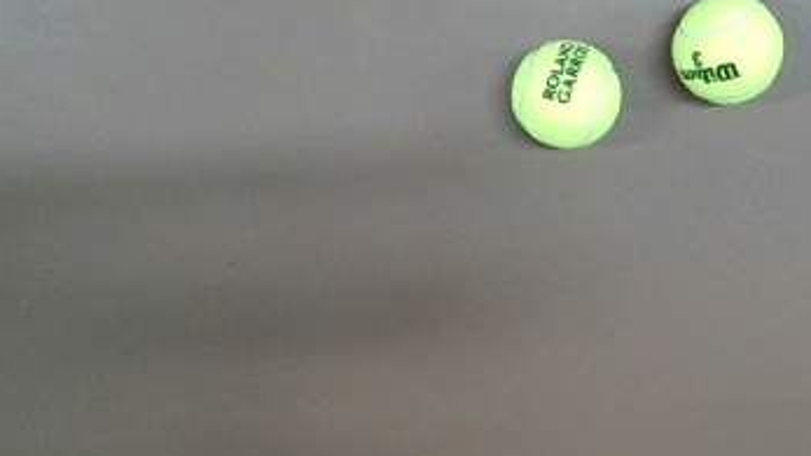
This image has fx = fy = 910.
Find the depth of the tennis ball at pixel <564, 87>. In cm, please. Digits only. -> 54.4
width of the tennis ball at pixel <564, 87> in cm? Digits only. -> 6.6
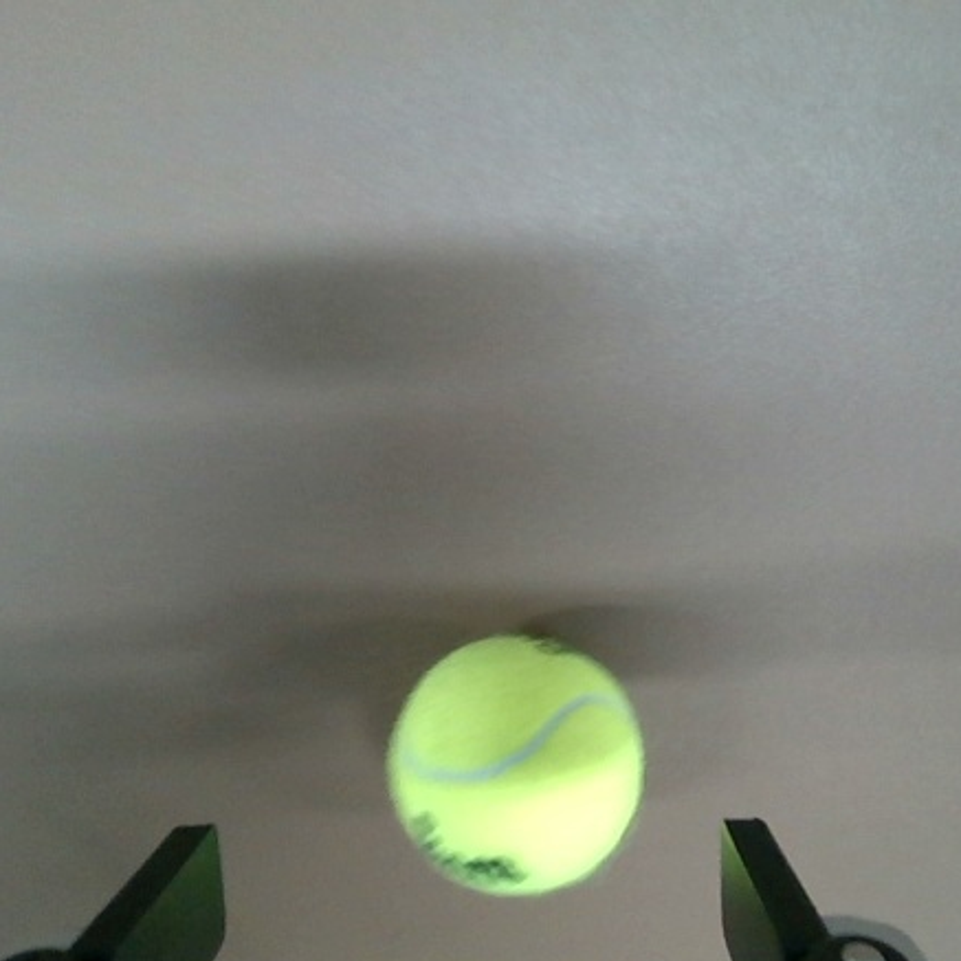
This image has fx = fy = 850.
Find the depth of the tennis ball. In cm, please. Digits only. -> 20.4
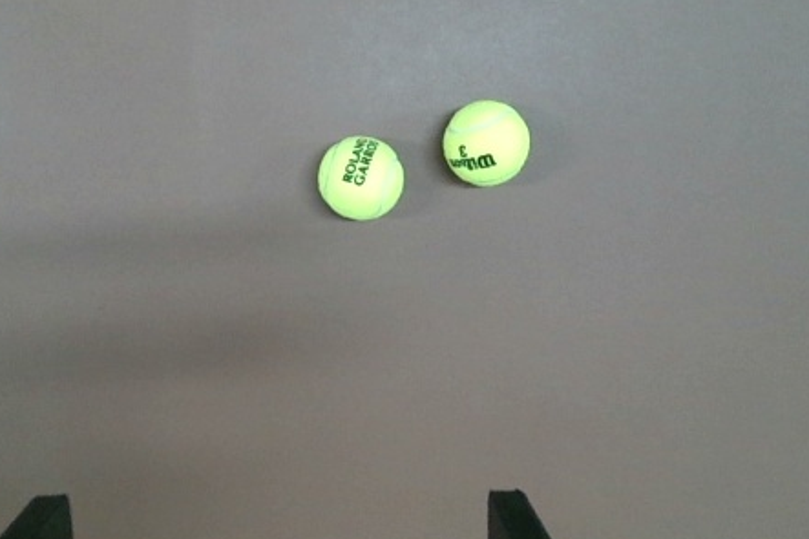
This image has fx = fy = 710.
Find the depth of the tennis ball at pixel <362, 172>. In cm, please. Digits only. -> 54.7
